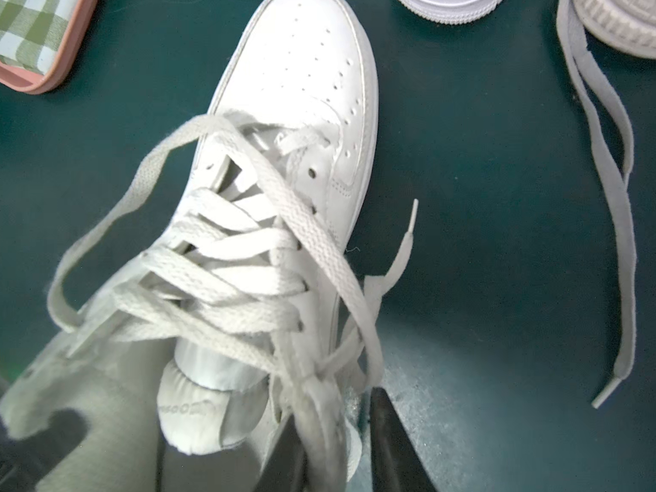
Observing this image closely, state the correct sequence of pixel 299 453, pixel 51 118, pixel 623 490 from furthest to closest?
pixel 51 118 > pixel 623 490 > pixel 299 453

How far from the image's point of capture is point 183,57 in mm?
213

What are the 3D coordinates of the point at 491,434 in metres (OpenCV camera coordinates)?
(0.089, 0.095, 0.153)

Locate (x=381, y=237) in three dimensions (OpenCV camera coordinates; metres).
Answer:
(0.033, -0.005, 0.172)

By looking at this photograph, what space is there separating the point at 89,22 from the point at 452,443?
0.383 m

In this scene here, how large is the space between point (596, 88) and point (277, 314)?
19.6 centimetres

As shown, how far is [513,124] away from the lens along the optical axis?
159 mm

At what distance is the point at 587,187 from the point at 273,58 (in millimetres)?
176

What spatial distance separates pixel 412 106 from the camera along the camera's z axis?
172mm

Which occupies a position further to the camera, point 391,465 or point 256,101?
point 256,101

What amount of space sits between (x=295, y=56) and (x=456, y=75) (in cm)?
9.5

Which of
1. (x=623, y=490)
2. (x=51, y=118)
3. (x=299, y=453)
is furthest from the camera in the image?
(x=51, y=118)

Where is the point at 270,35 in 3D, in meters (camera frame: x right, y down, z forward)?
(-0.029, -0.101, 0.149)

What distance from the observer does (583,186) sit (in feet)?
0.490

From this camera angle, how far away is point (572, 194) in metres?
0.150

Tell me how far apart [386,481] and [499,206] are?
0.140 meters

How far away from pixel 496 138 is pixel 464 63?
4.6 cm

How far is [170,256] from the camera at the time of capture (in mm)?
102

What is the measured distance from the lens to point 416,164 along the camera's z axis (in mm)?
170

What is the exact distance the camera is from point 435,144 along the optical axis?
0.552 ft

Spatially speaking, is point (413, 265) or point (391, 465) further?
point (413, 265)

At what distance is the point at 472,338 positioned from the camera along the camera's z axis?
0.158m

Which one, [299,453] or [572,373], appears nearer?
[299,453]
